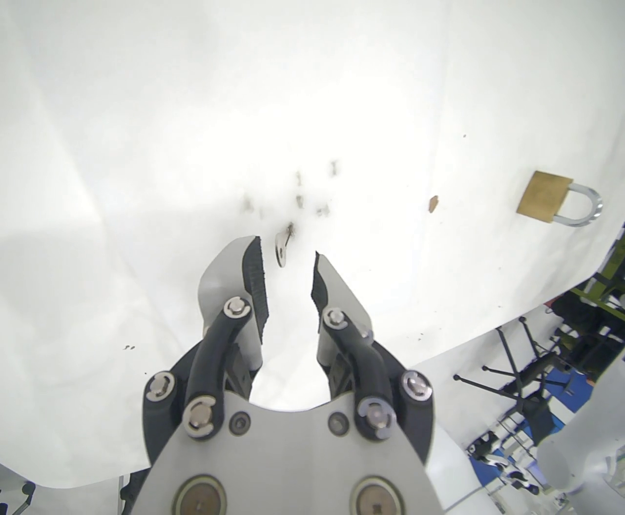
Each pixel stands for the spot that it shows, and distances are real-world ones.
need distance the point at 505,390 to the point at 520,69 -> Roughly 277 centimetres.
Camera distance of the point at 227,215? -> Roughly 13 centimetres.
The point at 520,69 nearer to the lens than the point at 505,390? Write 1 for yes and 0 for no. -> 1
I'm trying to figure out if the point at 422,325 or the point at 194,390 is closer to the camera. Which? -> The point at 194,390.
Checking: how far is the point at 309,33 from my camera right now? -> Roughly 11 centimetres.
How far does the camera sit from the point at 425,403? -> Roughly 7 centimetres.
